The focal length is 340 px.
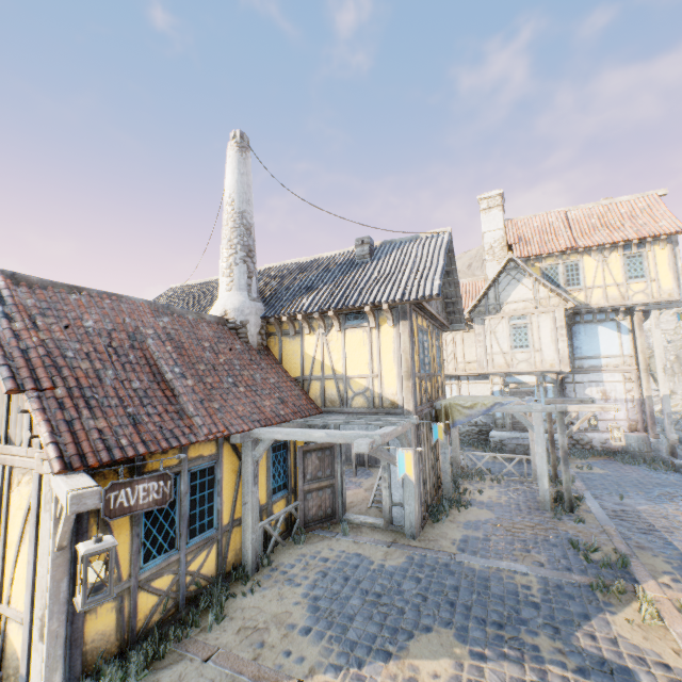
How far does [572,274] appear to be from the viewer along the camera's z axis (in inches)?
667

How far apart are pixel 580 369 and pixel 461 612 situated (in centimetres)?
1527

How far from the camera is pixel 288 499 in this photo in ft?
28.9

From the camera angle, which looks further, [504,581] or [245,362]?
[245,362]

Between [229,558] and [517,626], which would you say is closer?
[517,626]

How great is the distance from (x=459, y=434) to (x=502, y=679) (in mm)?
16200

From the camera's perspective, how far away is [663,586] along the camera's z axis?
244 inches

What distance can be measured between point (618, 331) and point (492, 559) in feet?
47.8

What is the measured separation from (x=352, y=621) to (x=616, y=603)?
4.50 meters

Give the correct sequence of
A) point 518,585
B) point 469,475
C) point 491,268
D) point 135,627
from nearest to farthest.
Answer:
point 135,627
point 518,585
point 469,475
point 491,268

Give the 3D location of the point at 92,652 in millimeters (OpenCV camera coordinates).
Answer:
(-3315, 4153, 4543)

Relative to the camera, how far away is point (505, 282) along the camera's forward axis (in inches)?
711

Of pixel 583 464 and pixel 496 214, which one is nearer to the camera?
pixel 583 464

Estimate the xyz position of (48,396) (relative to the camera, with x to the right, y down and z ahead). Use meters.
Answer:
(-3.90, 0.75, 4.55)

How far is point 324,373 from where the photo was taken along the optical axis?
1002 cm

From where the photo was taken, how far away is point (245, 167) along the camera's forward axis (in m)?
11.1

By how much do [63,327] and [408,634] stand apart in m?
7.38

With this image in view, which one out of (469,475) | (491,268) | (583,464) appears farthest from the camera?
(491,268)

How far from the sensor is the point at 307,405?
31.4 feet

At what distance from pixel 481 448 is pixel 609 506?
850cm

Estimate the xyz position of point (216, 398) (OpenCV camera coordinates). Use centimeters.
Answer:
(-265, 122, 729)

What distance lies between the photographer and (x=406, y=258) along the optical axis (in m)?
10.9

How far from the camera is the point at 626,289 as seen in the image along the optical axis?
15961mm
